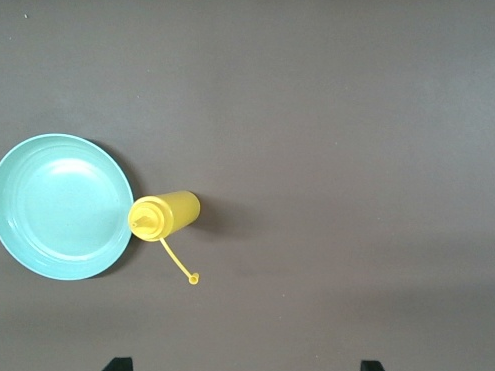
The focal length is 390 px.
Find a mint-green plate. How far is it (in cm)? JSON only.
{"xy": [60, 196], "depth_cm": 53.6}
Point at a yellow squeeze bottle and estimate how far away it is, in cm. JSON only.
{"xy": [156, 216], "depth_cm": 39.1}
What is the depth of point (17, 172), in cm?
52.5
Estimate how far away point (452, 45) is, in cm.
50.0
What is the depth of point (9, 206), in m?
0.533
